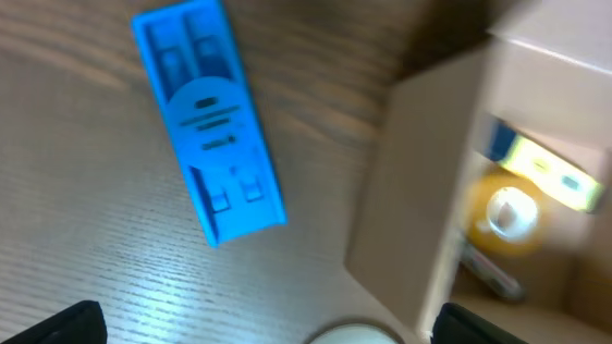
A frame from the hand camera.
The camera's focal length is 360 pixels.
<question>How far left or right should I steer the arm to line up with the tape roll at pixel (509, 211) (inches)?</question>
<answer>7 inches to the right or so.</answer>
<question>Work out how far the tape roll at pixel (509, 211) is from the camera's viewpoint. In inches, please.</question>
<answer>10 inches, roughly.</answer>
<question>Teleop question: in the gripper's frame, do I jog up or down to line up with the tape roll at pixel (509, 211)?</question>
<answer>You'd move down.</answer>
